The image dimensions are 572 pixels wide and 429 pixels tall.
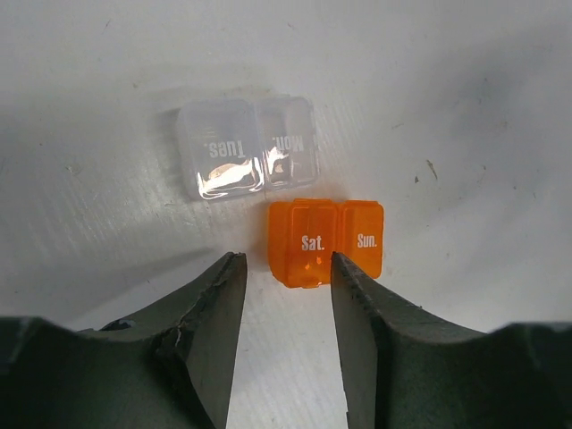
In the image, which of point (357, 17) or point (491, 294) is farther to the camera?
point (491, 294)

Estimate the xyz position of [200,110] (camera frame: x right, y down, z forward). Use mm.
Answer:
(-33, -41, 134)

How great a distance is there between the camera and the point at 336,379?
19.9 centimetres

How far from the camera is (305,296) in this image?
18.6 centimetres

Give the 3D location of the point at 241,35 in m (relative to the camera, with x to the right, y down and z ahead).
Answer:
(-0.021, -0.085, 0.162)

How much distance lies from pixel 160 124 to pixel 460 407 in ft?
0.47

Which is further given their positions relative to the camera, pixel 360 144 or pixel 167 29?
pixel 360 144

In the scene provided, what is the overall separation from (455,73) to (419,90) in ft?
0.13

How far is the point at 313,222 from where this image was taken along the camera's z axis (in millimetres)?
158

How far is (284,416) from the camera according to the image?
0.605 ft

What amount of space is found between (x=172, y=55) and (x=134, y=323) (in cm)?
11.9

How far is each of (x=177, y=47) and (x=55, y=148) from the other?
0.210 feet

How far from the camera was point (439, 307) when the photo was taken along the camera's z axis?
0.784ft

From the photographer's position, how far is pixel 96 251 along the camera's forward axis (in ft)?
0.45

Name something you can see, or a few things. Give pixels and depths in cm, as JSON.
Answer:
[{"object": "orange pill box", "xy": [326, 241], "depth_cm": 16.2}]

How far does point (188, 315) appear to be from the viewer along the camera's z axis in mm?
81

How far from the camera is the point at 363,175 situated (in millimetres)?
201

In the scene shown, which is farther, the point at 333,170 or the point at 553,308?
the point at 553,308
